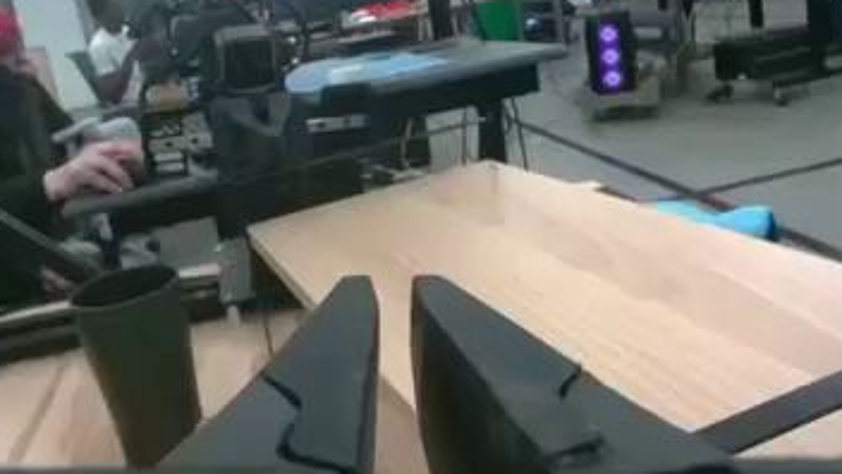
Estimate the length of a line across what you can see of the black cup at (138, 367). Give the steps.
Actual size ≈ 6.3 cm
Edge pixels: (98, 378), (191, 353)
Size in the image = √((191 - 98)² + (378 - 353)²) = 96 px
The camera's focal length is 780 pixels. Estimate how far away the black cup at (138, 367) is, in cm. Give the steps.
Depth = focal length × actual size / size in the image = 780 × 6.3 / 96 = 51.2 cm
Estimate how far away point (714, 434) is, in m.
0.232
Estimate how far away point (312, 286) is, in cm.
42.1
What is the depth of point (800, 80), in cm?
460.1
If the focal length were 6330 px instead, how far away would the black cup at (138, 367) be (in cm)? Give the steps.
Depth = focal length × actual size / size in the image = 6330 × 6.3 / 96 = 415.4 cm
